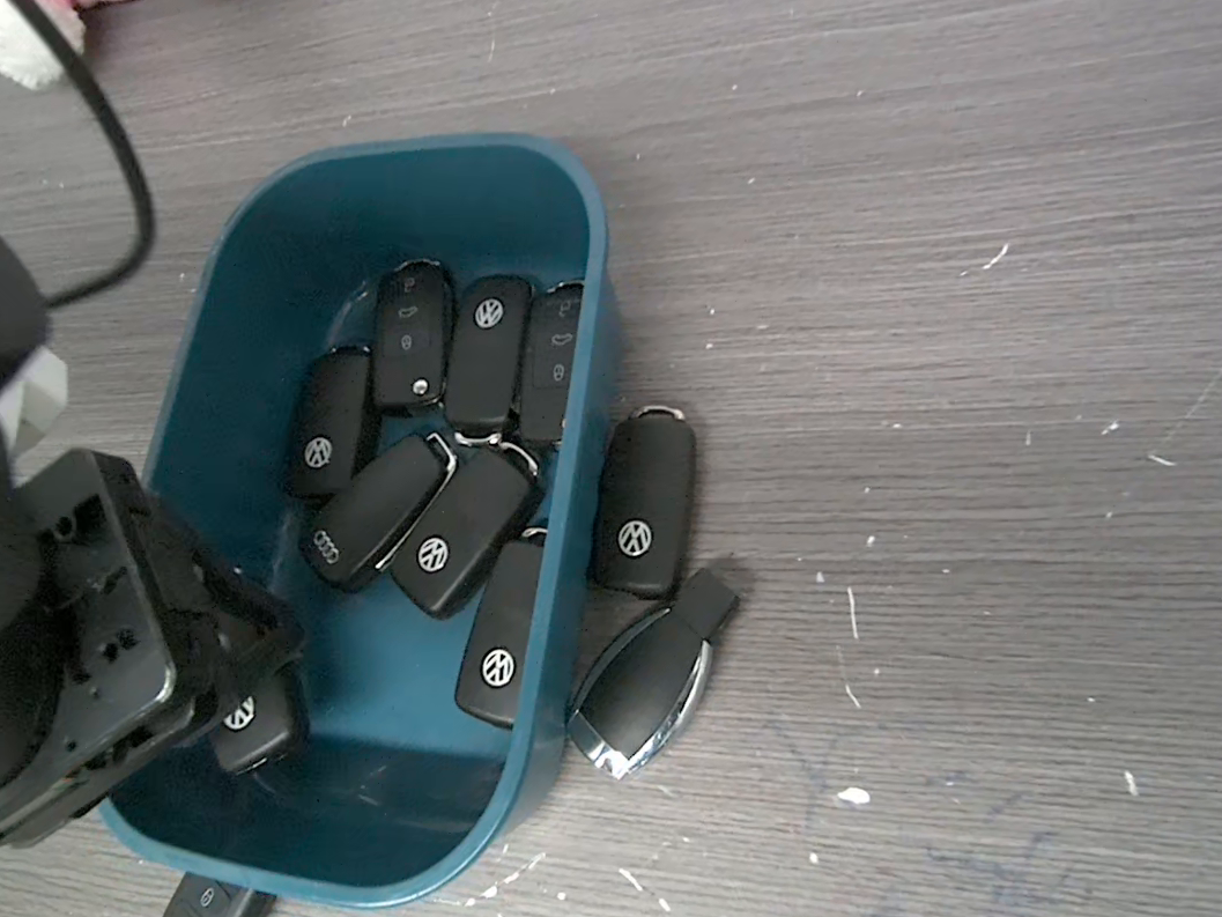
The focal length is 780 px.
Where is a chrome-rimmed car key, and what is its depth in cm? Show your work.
Pixel: (478, 512)
Edges: (420, 606), (514, 444)
Span in the image = √((514 - 420)² + (606 - 444)²) = 187 px
Physical span ≈ 6.8 cm
Depth = focal length · physical span / span in the image = 780 · 6.8 / 187 = 28.4 cm
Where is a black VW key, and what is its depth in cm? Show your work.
Pixel: (493, 310)
Edges: (474, 436), (498, 275)
Span in the image = √((498 - 474)² + (436 - 275)²) = 163 px
Physical span ≈ 6.4 cm
Depth = focal length · physical span / span in the image = 780 · 6.4 / 163 = 30.6 cm
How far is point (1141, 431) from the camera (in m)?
0.26
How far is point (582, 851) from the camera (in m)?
0.28
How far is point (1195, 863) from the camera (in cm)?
22.5
